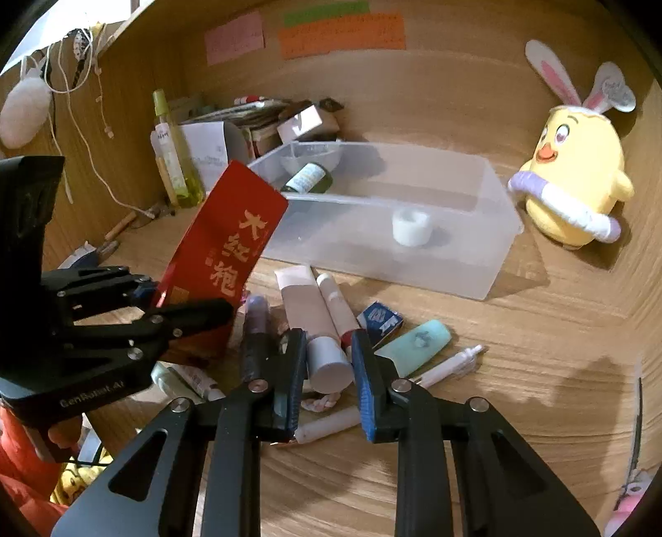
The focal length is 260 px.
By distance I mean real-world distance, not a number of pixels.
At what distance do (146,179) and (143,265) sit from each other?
25.8 centimetres

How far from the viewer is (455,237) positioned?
0.159 metres

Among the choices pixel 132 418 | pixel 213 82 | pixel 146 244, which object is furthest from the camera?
pixel 213 82

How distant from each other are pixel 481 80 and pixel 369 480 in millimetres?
450

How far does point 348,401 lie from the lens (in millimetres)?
140

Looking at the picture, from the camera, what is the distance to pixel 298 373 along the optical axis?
0.089 meters

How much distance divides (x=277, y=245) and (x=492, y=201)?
211 millimetres

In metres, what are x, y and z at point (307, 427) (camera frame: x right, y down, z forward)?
(-0.013, 0.087, 0.121)

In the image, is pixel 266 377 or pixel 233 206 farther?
pixel 233 206

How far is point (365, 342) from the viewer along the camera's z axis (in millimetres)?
107

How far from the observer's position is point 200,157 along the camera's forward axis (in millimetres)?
344

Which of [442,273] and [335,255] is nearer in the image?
[442,273]

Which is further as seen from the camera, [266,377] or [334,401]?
[334,401]

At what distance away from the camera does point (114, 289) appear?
11.8 cm

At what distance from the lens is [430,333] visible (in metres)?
0.156

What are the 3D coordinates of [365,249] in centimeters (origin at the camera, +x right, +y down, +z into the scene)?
(2.7, -1.5, 19.9)

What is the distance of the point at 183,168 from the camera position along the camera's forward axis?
34.7cm

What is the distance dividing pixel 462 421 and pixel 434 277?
141 mm

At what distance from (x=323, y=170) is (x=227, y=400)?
0.270 meters

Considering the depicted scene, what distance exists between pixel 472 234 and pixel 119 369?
0.202m

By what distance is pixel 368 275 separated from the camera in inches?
8.52

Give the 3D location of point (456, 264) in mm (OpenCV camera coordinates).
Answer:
(93, -4, 174)

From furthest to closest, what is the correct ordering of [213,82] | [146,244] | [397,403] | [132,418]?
[213,82]
[146,244]
[132,418]
[397,403]
